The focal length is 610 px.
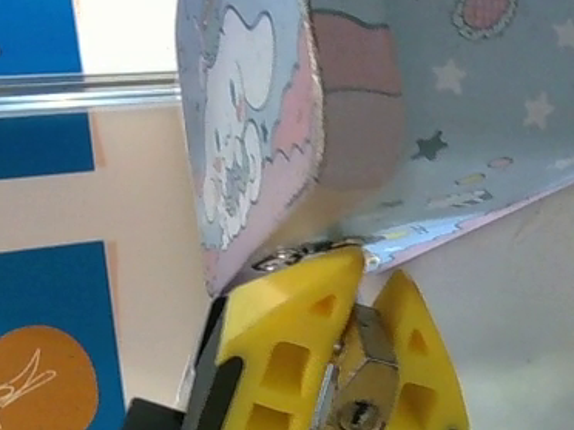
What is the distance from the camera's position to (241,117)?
0.166 m

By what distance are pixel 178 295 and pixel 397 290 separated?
0.720 meters

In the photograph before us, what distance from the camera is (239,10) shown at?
0.155 m

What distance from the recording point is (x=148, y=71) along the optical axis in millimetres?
930

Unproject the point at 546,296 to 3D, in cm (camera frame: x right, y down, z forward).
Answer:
(7.2, 2.3, 16.6)

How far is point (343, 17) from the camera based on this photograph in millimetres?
106

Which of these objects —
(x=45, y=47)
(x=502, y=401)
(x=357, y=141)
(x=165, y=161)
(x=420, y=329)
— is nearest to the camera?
(x=357, y=141)

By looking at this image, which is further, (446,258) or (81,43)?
(81,43)

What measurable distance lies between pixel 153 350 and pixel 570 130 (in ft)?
2.452

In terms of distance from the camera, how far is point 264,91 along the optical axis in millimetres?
140

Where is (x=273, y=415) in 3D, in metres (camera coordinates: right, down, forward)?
(-0.003, 0.044, 0.131)

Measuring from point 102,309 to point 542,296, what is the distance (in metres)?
0.724

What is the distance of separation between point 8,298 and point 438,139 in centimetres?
80.0

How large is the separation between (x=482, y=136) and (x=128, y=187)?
2.697 ft

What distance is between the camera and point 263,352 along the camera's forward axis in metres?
0.130

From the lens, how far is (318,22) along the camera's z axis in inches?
4.13

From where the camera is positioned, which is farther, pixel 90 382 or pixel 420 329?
pixel 90 382

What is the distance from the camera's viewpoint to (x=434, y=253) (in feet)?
0.739

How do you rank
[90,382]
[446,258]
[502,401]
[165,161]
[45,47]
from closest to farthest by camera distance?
1. [502,401]
2. [446,258]
3. [90,382]
4. [45,47]
5. [165,161]

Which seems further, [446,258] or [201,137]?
[201,137]

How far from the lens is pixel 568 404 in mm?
161

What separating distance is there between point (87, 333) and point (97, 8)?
16.54 inches

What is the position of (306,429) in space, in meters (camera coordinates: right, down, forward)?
(0.004, 0.047, 0.130)
